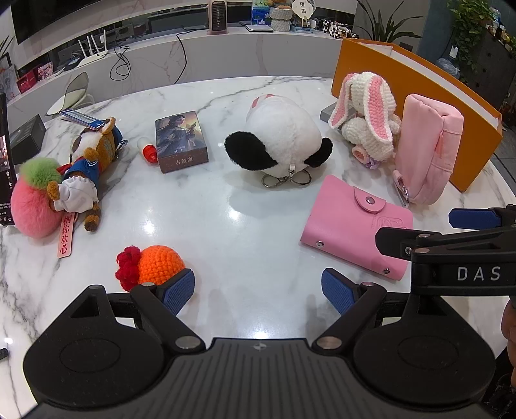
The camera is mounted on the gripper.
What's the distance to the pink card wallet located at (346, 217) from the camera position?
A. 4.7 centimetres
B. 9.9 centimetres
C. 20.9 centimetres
C
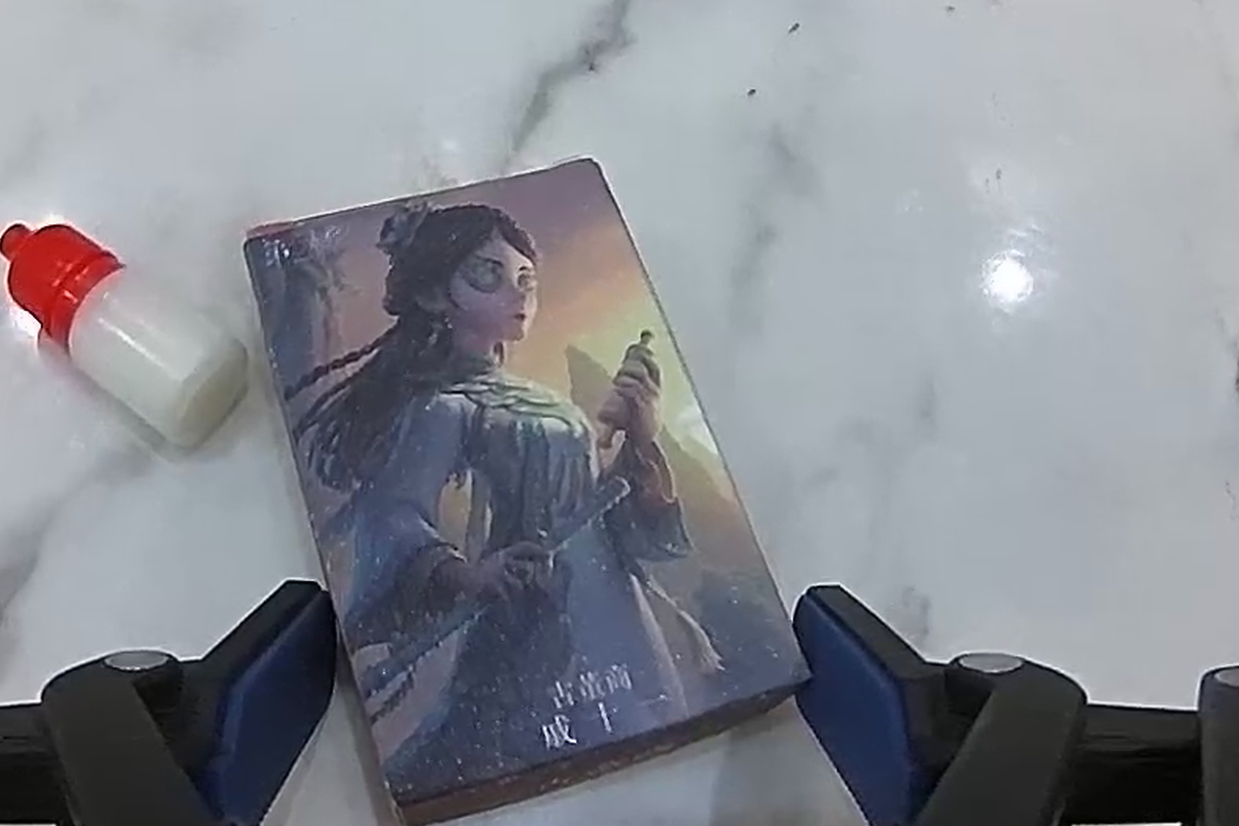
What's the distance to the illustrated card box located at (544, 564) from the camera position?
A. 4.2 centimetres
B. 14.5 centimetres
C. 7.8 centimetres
B
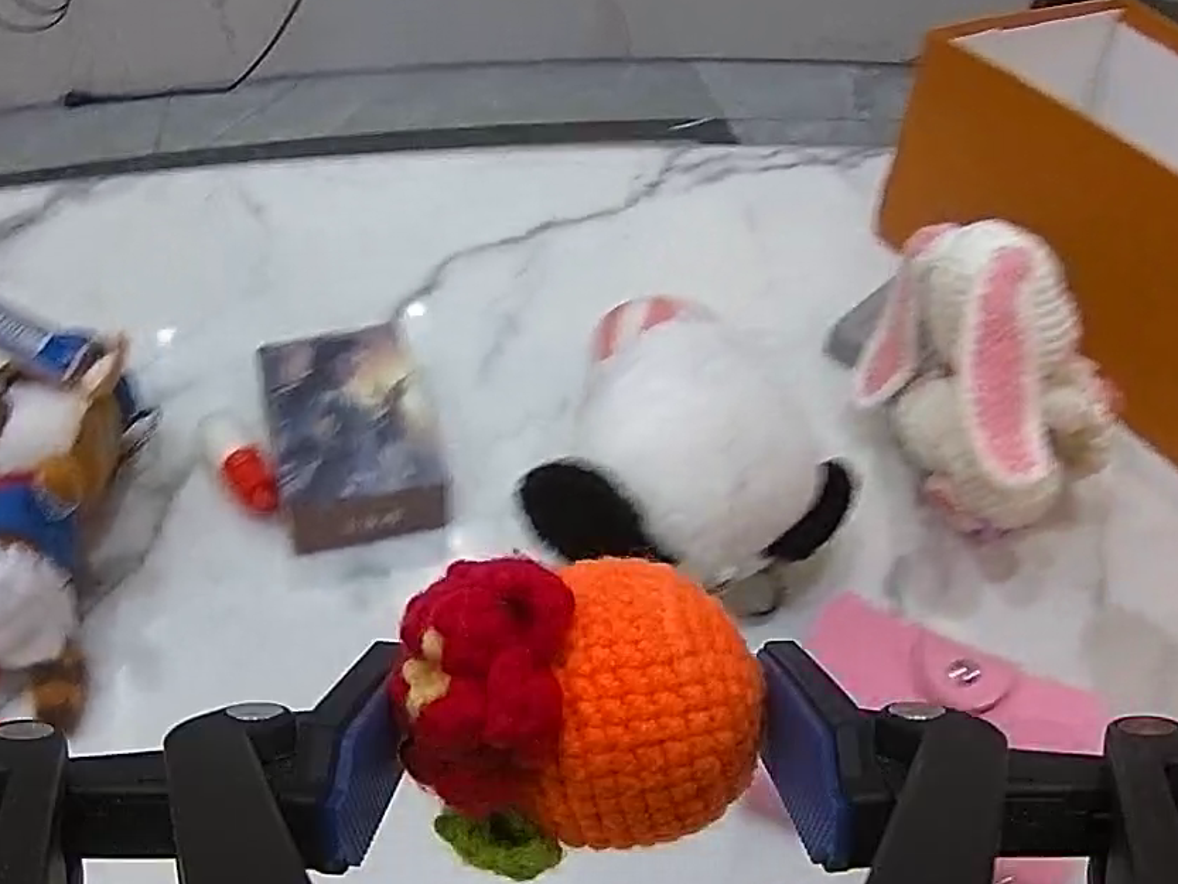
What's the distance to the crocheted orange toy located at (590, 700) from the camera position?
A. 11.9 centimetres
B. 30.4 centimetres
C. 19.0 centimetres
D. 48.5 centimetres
A
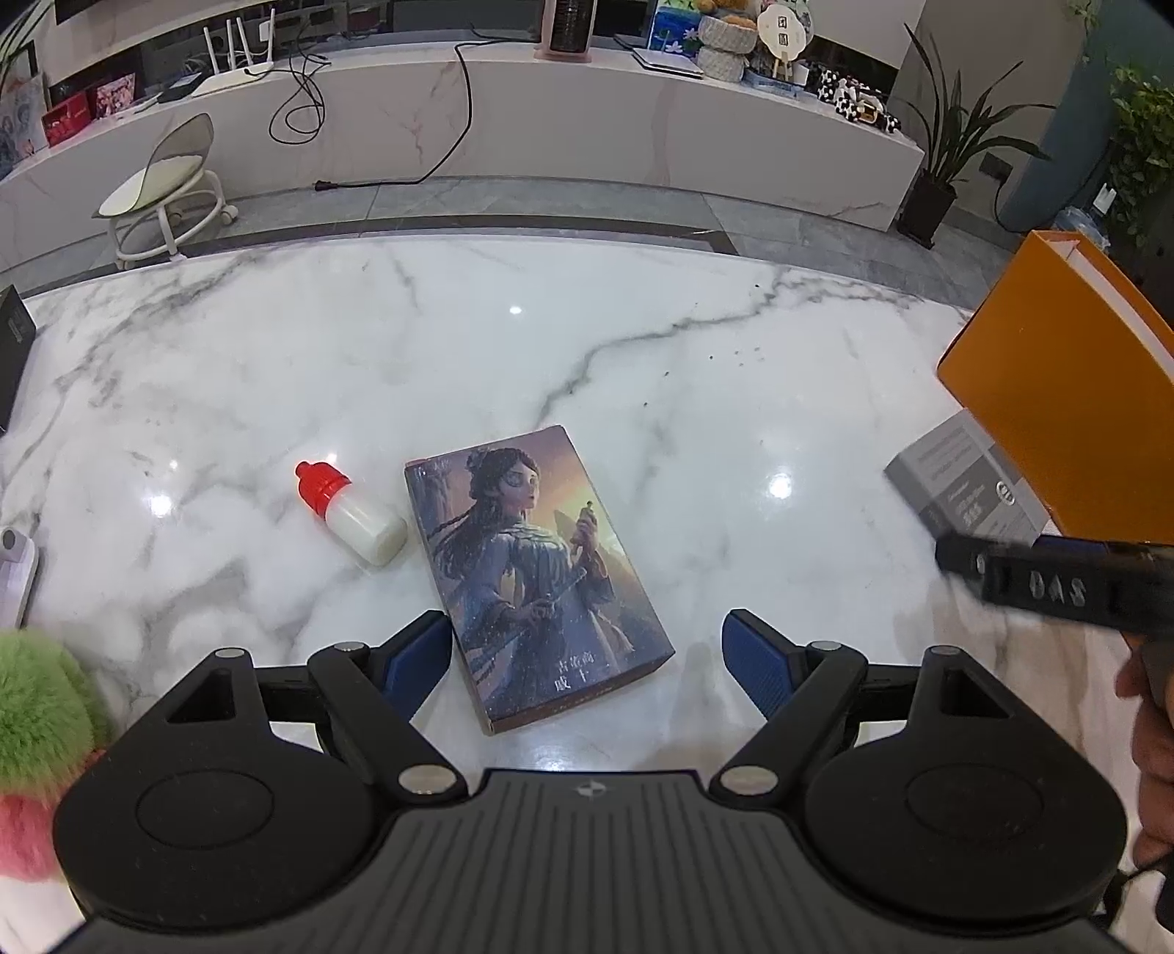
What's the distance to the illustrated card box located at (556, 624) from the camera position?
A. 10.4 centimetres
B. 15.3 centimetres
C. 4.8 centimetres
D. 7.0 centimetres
B
